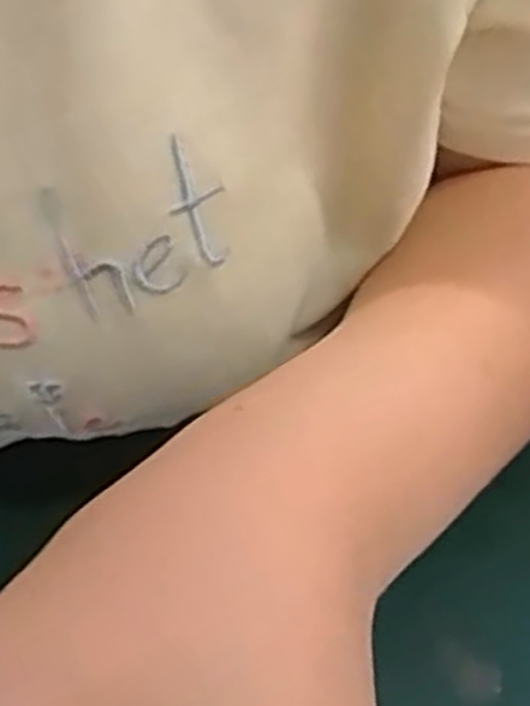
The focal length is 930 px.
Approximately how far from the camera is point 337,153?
0.22 m

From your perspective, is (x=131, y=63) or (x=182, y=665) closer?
(x=182, y=665)

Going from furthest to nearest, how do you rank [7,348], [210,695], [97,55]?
[7,348] > [97,55] > [210,695]

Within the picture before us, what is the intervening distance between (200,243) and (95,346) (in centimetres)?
3.4

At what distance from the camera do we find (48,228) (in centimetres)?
20.1

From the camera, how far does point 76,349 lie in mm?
219

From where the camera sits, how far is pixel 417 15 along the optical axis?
19.5 cm

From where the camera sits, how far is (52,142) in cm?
19.0

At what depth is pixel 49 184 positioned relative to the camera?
0.20m

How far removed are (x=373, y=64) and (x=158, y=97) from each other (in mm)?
47

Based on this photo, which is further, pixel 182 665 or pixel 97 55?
pixel 97 55

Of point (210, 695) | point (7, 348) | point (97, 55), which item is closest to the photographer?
point (210, 695)

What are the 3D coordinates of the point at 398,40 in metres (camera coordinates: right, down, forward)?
(0.028, -0.064, 0.200)

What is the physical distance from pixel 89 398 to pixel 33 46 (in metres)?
0.08

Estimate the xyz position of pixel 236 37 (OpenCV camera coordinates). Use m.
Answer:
(-0.005, -0.061, 0.193)

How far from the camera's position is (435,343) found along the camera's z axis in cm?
20.3

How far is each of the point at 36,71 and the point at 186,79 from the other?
0.093 ft

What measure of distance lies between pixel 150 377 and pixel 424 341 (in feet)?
0.23

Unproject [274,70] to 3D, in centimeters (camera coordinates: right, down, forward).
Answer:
(0.2, -5.7, 20.1)

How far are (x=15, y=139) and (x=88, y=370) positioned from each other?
0.06 meters

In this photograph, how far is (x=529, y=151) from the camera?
26.1 centimetres

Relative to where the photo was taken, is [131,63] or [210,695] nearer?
[210,695]

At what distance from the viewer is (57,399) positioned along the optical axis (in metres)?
0.23
